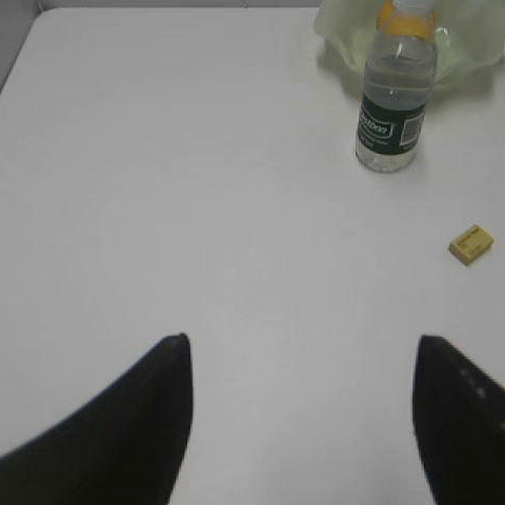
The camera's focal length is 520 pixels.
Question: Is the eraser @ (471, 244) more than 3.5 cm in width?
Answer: no

